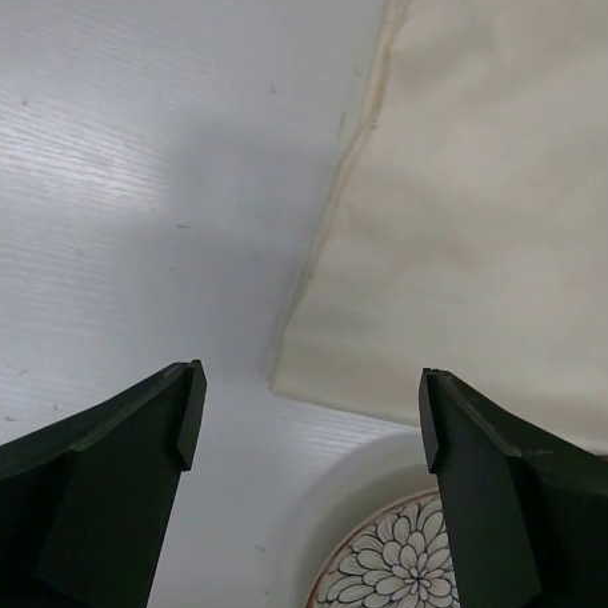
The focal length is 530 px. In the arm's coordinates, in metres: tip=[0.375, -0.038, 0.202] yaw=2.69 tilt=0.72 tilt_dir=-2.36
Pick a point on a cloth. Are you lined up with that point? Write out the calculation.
Cloth: at (538, 234)
Going straight down, the gripper lands at: (235, 284)
Offset right in the picture: about 0.209 m
Offset up in the picture: about 0.031 m
Picture right, in the arm's axes = (cos(yaw), sin(yaw)) = (cos(2.69), sin(2.69)) = (-0.900, 0.436)
Picture up, in the arm's axes = (-sin(yaw), cos(yaw)) = (-0.436, -0.900)
Move = offset right * picture right + offset up * picture up = 0.209 * (-0.900, 0.436) + 0.031 * (-0.436, -0.900) = (-0.202, 0.063) m
Goal = tip + move = (0.375, -0.038) + (-0.202, 0.063) = (0.173, 0.025) m
Length of the move = sqrt((-0.202)^2 + 0.063^2) = 0.212 m
Lined up (within 0.02 m)? 0.212 >= 0.02, so no
